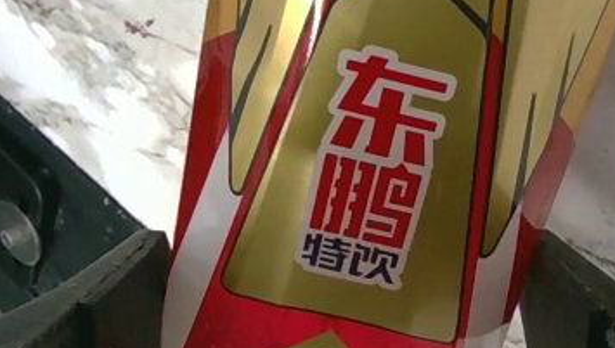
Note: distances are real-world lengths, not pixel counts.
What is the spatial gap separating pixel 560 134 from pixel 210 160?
55 mm

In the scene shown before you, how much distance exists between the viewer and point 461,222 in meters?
0.112

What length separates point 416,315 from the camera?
11.9 centimetres

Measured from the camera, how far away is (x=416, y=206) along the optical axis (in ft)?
0.362

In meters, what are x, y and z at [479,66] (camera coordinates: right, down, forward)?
(0.023, -0.015, 0.100)

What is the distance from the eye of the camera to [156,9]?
9.28 inches

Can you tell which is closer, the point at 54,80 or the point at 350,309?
the point at 350,309

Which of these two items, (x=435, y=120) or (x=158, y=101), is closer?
(x=435, y=120)

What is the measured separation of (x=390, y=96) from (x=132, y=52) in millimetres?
166

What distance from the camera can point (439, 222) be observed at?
11.2 centimetres

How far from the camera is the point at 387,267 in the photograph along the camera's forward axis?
0.115 m

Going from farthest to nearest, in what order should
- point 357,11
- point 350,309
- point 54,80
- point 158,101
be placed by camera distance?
point 54,80 → point 158,101 → point 350,309 → point 357,11

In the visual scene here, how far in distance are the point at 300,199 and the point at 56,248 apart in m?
0.244

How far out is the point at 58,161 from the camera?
0.308 m

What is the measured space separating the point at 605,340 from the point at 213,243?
62 mm

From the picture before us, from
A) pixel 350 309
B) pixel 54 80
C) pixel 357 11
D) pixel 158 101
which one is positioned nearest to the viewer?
pixel 357 11

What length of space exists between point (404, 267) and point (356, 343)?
1.6 centimetres

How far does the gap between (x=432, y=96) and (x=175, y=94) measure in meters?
0.156

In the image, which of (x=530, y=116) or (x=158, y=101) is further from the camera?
(x=158, y=101)

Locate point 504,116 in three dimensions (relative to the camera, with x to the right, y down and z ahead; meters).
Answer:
(0.028, -0.008, 0.104)

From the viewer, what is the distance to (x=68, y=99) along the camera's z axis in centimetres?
28.5

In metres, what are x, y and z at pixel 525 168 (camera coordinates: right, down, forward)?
(0.033, -0.001, 0.110)

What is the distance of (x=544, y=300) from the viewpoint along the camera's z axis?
0.126 meters
